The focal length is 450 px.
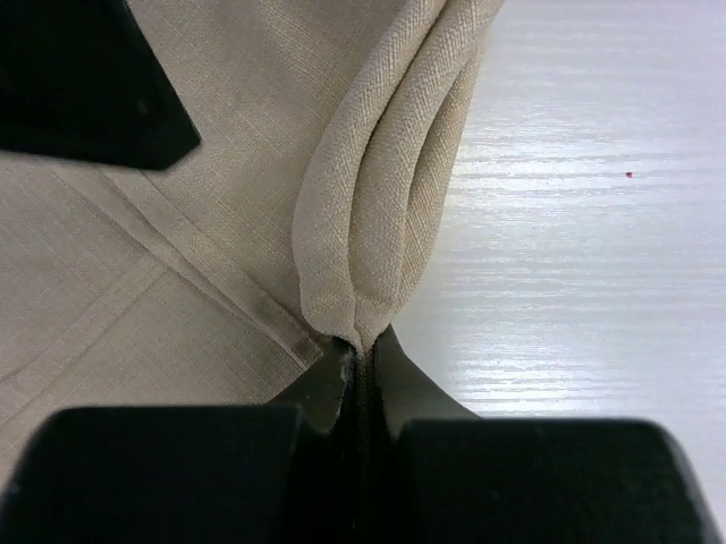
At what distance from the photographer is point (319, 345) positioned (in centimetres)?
14.9

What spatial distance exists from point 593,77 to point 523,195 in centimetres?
4.6

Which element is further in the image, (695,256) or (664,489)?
(695,256)

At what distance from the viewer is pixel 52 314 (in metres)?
0.156

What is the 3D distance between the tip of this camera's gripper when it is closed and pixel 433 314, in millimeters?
25

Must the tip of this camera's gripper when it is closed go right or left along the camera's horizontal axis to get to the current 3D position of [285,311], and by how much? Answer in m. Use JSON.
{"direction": "left", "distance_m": 0.026}

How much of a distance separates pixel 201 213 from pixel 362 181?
0.061m

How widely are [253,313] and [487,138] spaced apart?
0.099 metres

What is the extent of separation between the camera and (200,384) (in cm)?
15.6

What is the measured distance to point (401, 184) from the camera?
12.3 centimetres

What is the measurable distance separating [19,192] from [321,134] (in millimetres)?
110

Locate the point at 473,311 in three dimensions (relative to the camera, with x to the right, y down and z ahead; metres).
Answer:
(0.036, 0.013, 0.153)

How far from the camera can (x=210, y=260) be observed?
0.150 meters

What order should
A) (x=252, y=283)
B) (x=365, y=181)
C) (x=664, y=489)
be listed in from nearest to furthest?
(x=664, y=489), (x=365, y=181), (x=252, y=283)

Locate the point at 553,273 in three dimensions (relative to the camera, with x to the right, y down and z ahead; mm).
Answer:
(63, 0, 152)

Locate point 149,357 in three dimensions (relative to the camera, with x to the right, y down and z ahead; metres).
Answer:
(-0.078, 0.029, 0.156)

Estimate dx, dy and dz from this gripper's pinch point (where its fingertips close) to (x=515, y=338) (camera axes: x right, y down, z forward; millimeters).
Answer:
(52, 3, 4)

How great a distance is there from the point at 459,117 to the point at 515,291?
0.061 metres

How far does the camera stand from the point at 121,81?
0.077 m

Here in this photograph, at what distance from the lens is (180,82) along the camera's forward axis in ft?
0.494

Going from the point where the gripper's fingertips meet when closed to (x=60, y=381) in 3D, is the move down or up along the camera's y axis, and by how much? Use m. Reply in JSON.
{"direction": "down", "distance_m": 0.019}

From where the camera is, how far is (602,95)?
0.149 m

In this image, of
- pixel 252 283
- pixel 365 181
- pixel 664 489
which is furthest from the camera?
pixel 252 283

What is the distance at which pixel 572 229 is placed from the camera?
151 millimetres

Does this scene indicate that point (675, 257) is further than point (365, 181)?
Yes

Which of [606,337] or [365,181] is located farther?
[606,337]

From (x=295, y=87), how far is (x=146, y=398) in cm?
11.9
